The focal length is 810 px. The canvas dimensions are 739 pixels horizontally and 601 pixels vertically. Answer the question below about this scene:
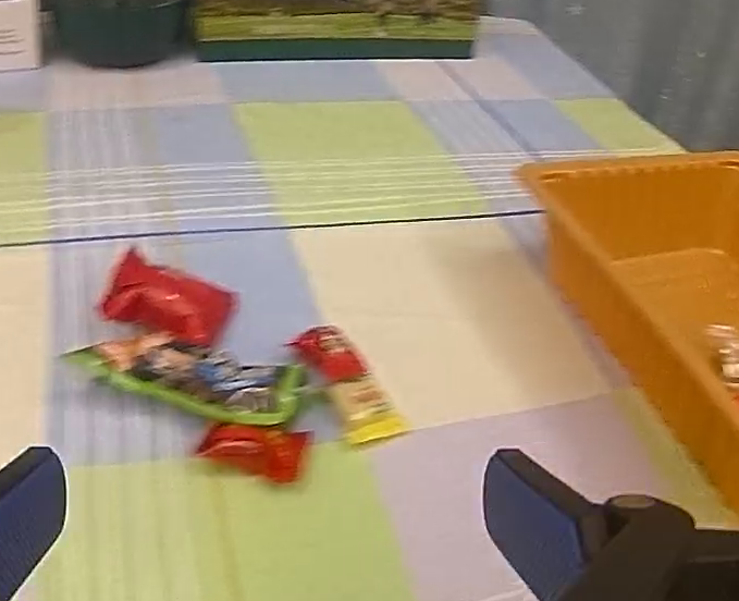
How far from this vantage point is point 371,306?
0.46 meters

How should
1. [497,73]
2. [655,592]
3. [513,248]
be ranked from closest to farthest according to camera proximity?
[655,592] → [513,248] → [497,73]

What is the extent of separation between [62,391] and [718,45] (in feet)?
3.81

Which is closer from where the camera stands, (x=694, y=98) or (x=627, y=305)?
(x=627, y=305)

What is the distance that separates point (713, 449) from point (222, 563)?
0.23 meters

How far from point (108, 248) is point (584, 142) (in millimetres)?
406

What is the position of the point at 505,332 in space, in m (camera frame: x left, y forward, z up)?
(-0.078, 0.460, -0.018)

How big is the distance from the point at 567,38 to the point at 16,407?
35.28 inches

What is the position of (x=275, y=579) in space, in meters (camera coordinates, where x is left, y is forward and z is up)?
(0.036, 0.314, -0.113)

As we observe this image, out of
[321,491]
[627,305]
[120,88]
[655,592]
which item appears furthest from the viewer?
[120,88]

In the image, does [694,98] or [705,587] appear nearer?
[705,587]

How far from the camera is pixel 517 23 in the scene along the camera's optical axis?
89.7 centimetres

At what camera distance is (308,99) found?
0.65 m

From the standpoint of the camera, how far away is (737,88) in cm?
121.7

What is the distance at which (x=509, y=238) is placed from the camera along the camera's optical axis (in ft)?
1.76

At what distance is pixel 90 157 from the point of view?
0.54 metres

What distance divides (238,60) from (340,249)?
0.950 ft

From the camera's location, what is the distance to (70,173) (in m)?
0.52

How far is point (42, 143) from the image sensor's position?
21.42 inches

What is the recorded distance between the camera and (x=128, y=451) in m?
0.35

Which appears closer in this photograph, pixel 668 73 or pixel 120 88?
pixel 120 88

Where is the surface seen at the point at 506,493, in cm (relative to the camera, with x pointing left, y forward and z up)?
(-2.3, 12.9, -3.1)

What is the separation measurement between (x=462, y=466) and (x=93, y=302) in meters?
0.21
